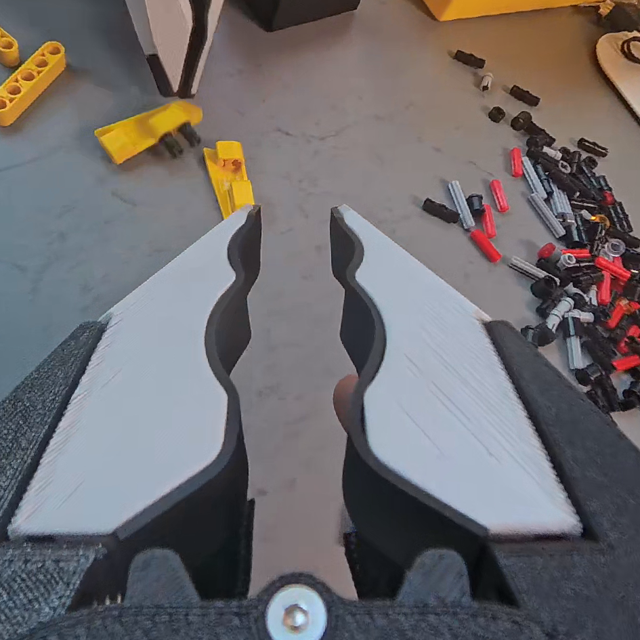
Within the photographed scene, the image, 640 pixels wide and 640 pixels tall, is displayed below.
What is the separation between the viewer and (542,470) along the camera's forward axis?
73 millimetres

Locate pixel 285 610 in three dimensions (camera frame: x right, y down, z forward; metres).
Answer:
(-0.004, 0.028, 0.056)

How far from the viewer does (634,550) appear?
66 millimetres

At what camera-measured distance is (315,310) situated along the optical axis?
19.7 cm

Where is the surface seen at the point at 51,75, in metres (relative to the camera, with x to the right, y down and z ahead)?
(-0.100, -0.091, 0.188)

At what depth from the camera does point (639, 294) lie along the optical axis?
0.248 m

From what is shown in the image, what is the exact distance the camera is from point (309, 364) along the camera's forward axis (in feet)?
0.619

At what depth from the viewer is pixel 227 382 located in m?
0.086

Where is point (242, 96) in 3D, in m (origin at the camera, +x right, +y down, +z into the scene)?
(-0.034, -0.096, 0.220)

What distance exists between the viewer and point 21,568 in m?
0.061

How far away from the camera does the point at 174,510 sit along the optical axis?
6.8cm

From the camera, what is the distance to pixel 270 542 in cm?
16.5
